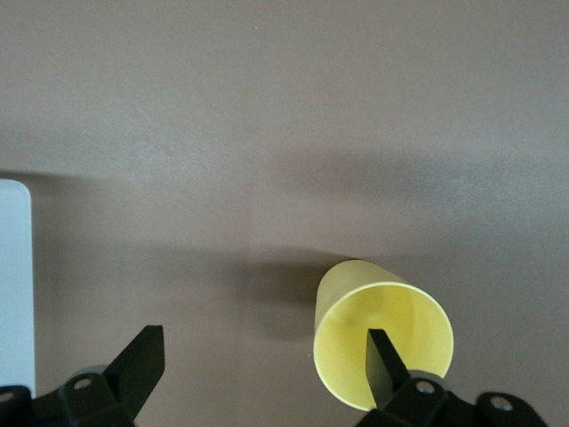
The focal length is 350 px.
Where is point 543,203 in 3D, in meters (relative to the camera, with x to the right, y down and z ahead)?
(0.194, -0.011, 0.258)

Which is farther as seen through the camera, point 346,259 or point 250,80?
point 346,259

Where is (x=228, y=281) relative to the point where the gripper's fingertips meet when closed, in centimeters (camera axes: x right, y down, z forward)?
(-3.5, -1.3, 10.0)

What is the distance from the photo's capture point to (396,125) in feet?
0.815

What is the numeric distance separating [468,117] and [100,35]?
0.876ft

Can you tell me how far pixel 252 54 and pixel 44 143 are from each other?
16.3 centimetres

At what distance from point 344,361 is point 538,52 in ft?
0.835

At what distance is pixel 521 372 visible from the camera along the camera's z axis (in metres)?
0.278

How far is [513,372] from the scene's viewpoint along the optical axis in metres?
0.278

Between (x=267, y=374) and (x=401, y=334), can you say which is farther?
(x=267, y=374)

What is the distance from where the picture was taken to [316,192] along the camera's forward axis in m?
0.255

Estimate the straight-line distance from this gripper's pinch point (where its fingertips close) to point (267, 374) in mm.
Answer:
130

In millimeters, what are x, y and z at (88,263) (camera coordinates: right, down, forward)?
(-152, 36, 262)

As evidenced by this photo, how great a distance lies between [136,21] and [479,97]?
0.248 metres

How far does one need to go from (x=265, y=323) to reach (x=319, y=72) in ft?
0.628

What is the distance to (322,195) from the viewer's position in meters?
0.255

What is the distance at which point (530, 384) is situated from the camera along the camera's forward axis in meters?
0.280

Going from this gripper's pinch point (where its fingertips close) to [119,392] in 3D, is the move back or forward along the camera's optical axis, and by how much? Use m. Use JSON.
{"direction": "back", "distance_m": 0.052}

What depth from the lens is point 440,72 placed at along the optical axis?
24.3 cm

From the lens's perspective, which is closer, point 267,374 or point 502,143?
point 502,143

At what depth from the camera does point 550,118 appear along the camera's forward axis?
249mm

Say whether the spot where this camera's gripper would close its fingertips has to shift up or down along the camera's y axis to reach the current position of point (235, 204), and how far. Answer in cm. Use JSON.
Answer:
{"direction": "up", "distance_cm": 7.2}

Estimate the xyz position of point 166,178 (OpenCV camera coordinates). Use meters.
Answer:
(-0.089, -0.029, 0.253)

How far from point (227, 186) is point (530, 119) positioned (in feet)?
0.743

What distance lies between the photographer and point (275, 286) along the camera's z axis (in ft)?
0.872
